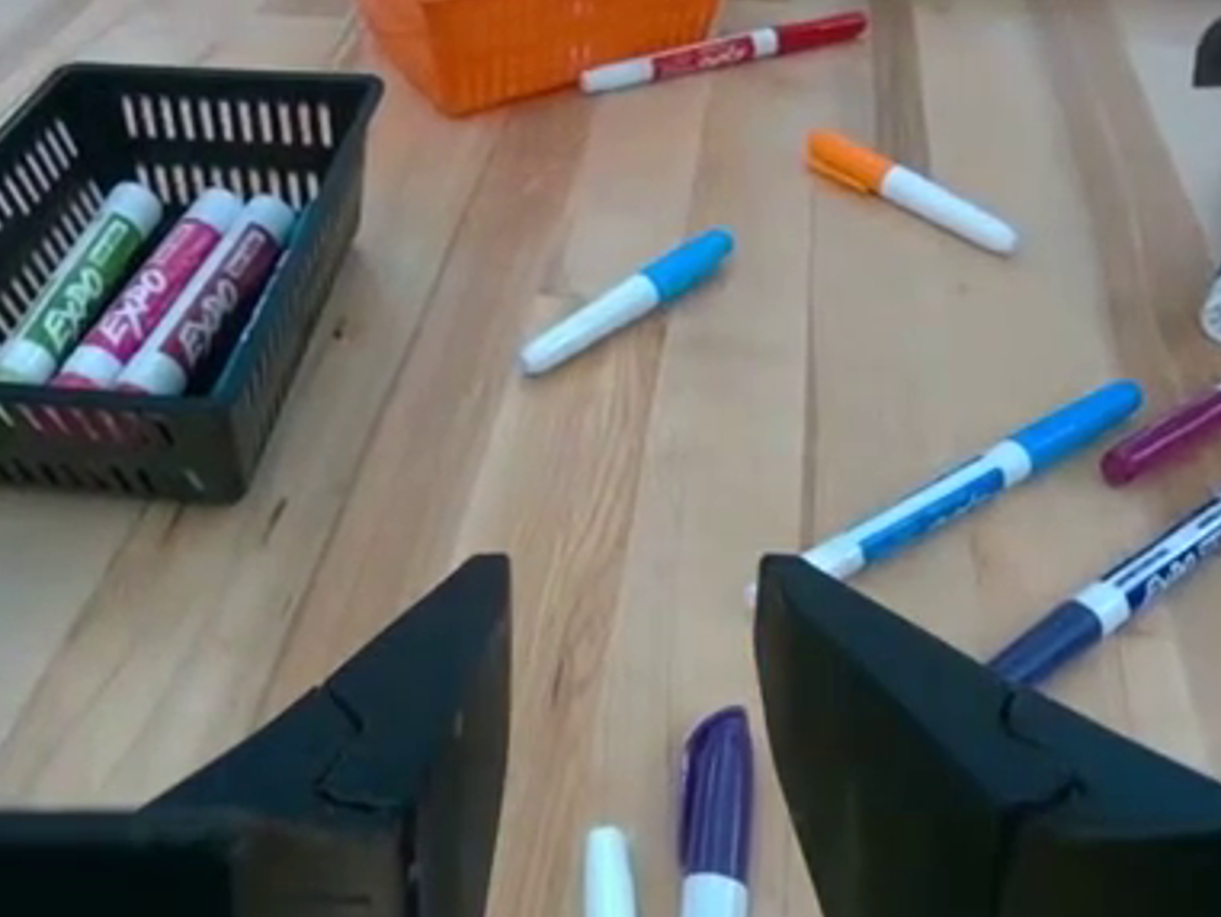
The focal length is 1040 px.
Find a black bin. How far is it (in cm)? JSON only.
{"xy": [187, 129], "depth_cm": 34.9}
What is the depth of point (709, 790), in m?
0.212
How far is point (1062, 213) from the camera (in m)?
0.366
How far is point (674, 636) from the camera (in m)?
0.250
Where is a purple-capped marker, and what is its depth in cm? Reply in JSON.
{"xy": [719, 742], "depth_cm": 21.9}
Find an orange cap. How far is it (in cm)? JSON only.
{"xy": [847, 161], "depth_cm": 37.4}
